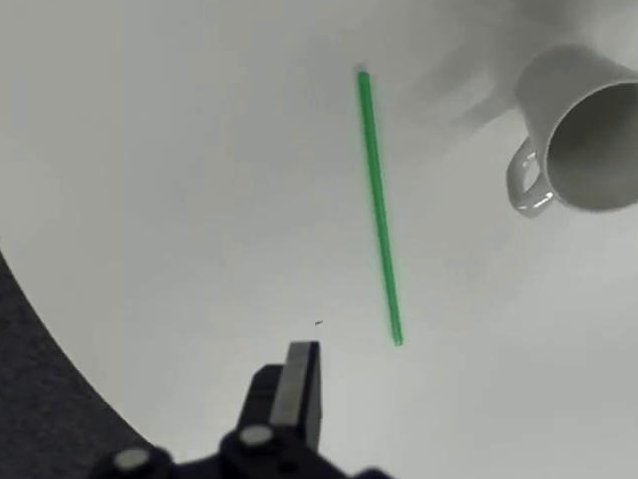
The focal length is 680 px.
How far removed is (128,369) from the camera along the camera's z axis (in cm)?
62.7

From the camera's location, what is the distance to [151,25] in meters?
0.47

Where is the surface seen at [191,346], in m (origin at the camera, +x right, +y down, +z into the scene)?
(-0.112, 0.096, 0.614)

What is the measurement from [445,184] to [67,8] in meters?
0.29

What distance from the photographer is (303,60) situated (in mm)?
477

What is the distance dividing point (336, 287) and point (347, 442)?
19.6 cm

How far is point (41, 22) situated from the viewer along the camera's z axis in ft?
1.52

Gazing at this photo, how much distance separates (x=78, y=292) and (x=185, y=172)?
14.9 cm

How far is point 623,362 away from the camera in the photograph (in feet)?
2.07

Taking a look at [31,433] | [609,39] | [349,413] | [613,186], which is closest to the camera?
[613,186]

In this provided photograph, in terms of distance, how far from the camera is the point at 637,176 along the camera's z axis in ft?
1.39

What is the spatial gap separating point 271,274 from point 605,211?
0.27 m

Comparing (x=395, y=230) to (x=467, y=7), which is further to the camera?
(x=395, y=230)

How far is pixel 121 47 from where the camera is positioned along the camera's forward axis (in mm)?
472

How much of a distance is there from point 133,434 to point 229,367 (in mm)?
1256

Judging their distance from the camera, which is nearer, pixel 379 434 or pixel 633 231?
pixel 633 231

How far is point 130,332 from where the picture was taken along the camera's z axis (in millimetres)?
604

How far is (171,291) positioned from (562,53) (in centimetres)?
35.5

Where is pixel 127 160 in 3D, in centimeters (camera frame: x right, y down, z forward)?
(-13.9, -5.7, 51.6)

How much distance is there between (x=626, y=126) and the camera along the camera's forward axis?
445 millimetres

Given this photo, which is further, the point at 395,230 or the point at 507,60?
the point at 395,230

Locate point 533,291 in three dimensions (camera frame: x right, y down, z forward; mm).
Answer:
(189, 46, 584)

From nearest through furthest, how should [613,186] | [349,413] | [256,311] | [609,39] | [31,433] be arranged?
[613,186], [609,39], [256,311], [349,413], [31,433]
